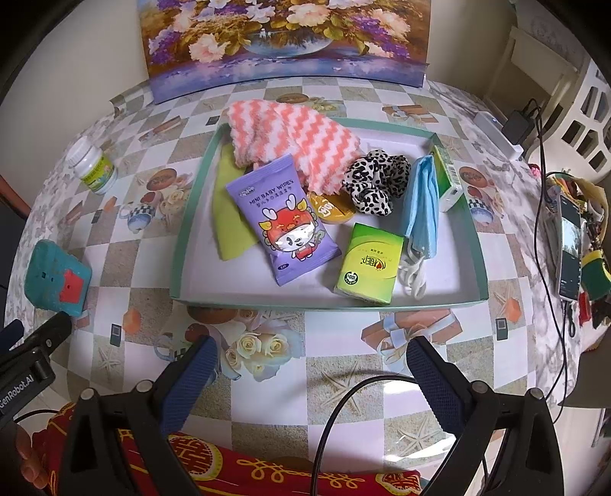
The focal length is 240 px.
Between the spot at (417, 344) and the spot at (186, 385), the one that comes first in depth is the spot at (186, 385).
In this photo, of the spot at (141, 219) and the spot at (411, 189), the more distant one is the spot at (141, 219).
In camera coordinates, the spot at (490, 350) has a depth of 18.5 cm.
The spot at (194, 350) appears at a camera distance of 8.6 cm.
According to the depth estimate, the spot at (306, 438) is 16.4 cm from the camera.
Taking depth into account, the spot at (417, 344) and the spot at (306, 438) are 14.2 cm apart.
